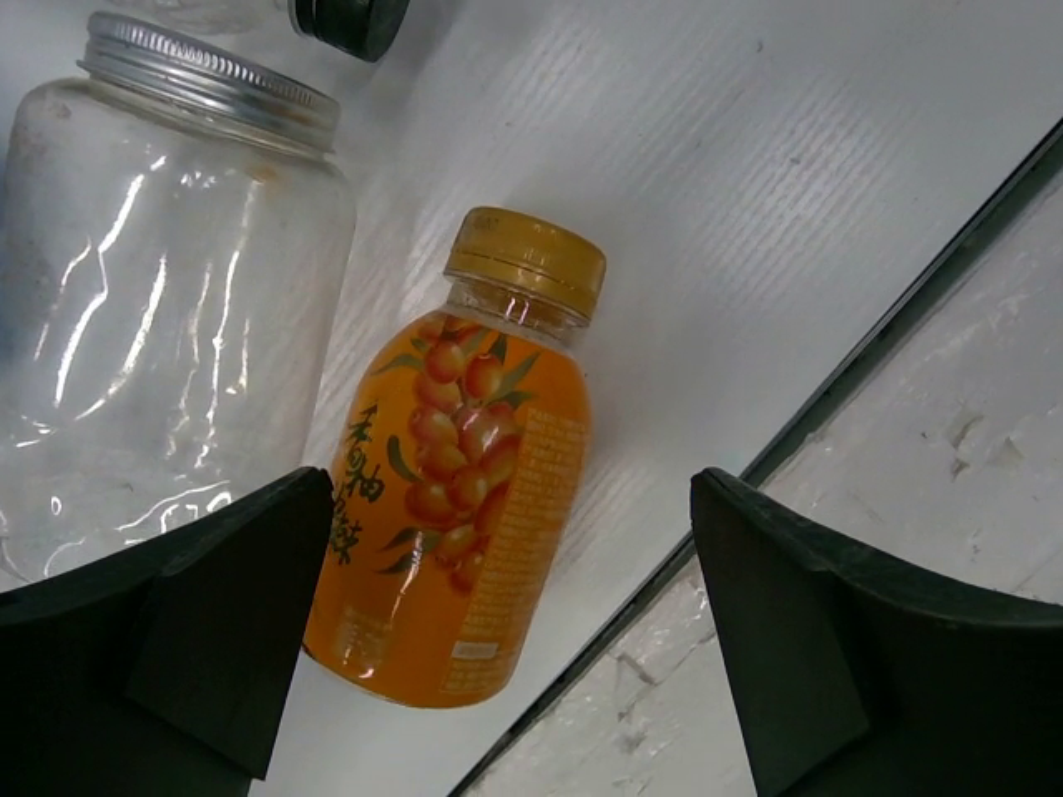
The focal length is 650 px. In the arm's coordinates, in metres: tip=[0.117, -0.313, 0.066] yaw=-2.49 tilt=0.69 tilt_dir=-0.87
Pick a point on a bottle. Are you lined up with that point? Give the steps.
Bottle: pixel (462, 449)
Going straight down, the gripper lands at: (510, 478)
Gap right in the image ≈ -0.010 m
Gap up in the image ≈ 0.008 m
Image right, in the arm's axes = (cos(yaw), sin(yaw)) = (cos(-2.49), sin(-2.49)) = (-0.795, -0.606)
Image up, in the arm's axes = (-sin(yaw), cos(yaw)) = (0.606, -0.795)
Move = gap right * image right + gap up * image up = -0.010 * (-0.795, -0.606) + 0.008 * (0.606, -0.795) = (0.013, 0.000) m
Goal = tip + move = (0.117, -0.313) + (0.013, 0.000) = (0.130, -0.313) m
Distance to move = sqrt(0.013^2 + 0.000^2) = 0.013 m
Lined up (within 0.02 m)? 0.013 < 0.02, so yes
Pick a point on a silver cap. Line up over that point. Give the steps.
Silver cap: pixel (135, 53)
Going straight down, the gripper lands at: (510, 478)
Gap right in the image ≈ -0.073 m
Gap up in the image ≈ 0.089 m
Image right, in the arm's axes = (cos(yaw), sin(yaw)) = (cos(-2.49), sin(-2.49)) = (-0.795, -0.606)
Image up, in the arm's axes = (-sin(yaw), cos(yaw)) = (0.606, -0.795)
Move = gap right * image right + gap up * image up = -0.073 * (-0.795, -0.606) + 0.089 * (0.606, -0.795) = (0.112, -0.027) m
Goal = tip + move = (0.117, -0.313) + (0.112, -0.027) = (0.229, -0.340) m
Distance to move = sqrt(0.112^2 + (-0.027)^2) = 0.115 m
Lined up before the move (within 0.02 m)? 0.115 >= 0.02, so no
